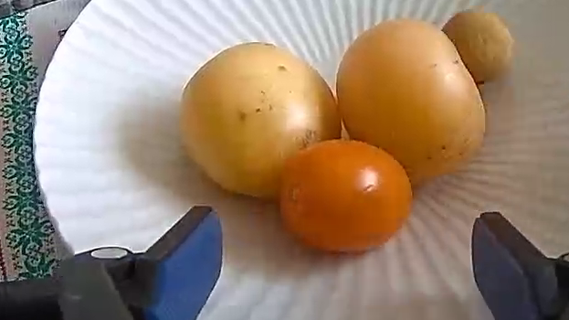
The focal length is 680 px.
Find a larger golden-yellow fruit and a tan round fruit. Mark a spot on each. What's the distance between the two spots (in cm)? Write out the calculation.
Larger golden-yellow fruit: at (409, 101), depth ~ 19.5 cm
Tan round fruit: at (478, 44), depth ~ 22.5 cm
Offset across the image ~ 3.1 cm
Depth offset = 22.5 - 19.5 = 3.0 cm
Distance = sqrt(offset across the image**2 + depth offset**2) = sqrt(3.1**2 + 3.0**2) = 4.3 cm
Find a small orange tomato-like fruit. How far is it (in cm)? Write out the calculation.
Pixel: (345, 195)
Edge pixels: (279, 197), (413, 197)
Size in the image = 413 - 279 = 134 px
Real size ~ 3.7 cm
Distance from the camera = focal length * real size / size in the image = 680 * 3.7 / 134 = 18.8 cm
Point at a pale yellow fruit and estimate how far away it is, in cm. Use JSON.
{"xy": [260, 117], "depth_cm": 19.2}
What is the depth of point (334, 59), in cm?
25.9
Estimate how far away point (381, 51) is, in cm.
20.0
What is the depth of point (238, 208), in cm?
20.1
